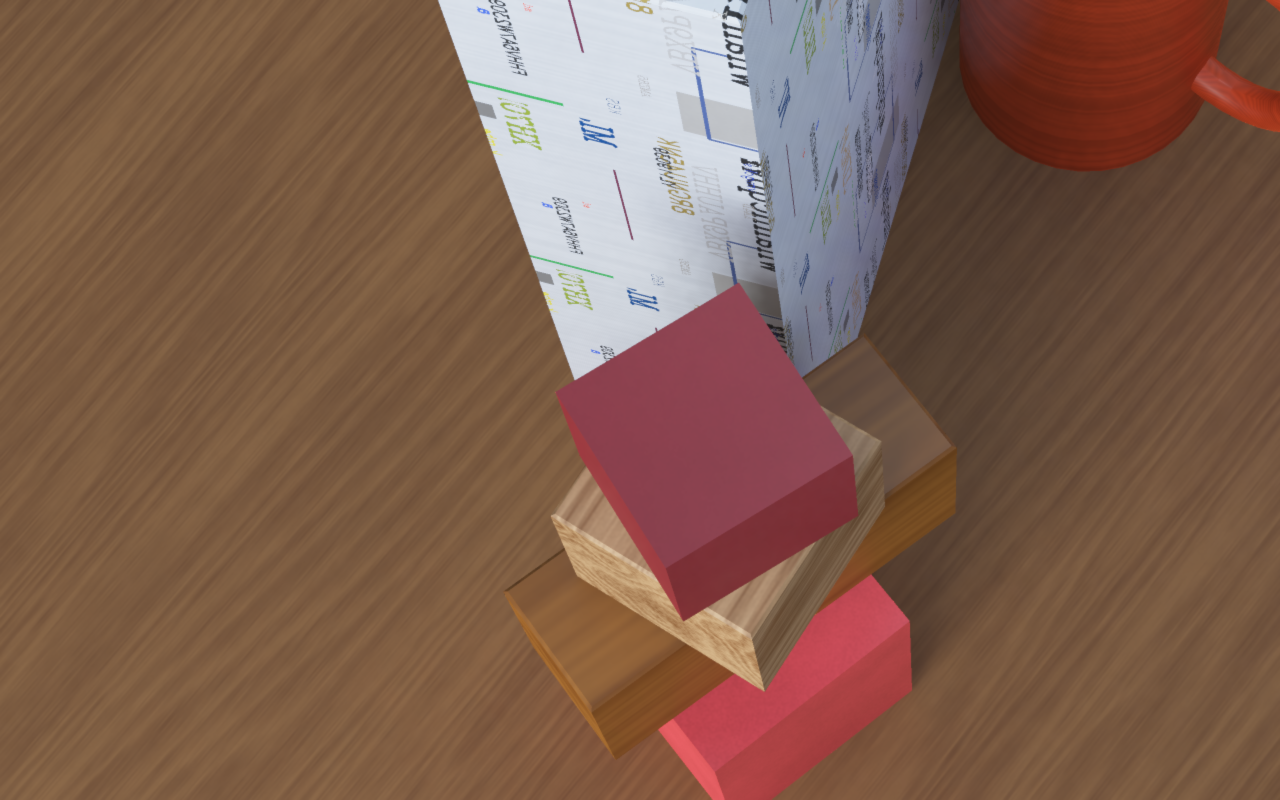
In this image, which is closer: the block at column 711, row 451 or point column 242, row 48? Reply in plain English.
Answer:
Closer: the block at column 711, row 451
What's the camera's distance to point column 866, row 643? Reply in plain English.
Answer:
0.659 meters or so.
Roughly how far is point column 866, row 643 from the block at column 711, row 451 in the actual scene? Reply in plain English.
Answer:
Roughly 0.139 meters.
So how far away from us is point column 872, row 570 in this picture? Reply in plain English.
Answer:
Its depth is about 0.661 meters.
Who is nearer to the camera, point column 573, row 454 or point column 466, row 62? Reply in plain English.
Answer:
Point column 466, row 62 is nearer.
How far apart are point column 242, row 48 and point column 872, row 570 in real space, point to point? Reply in plain English.
Answer:
About 0.249 meters, straight-line.
Depth reading at point column 1149, row 456? Reply in plain English.
Answer:
It's about 0.739 meters away.
Estimate how far point column 1013, row 122 lies from point column 466, row 62 in the physical scene. Reply in plain English.
Answer:
0.252 meters
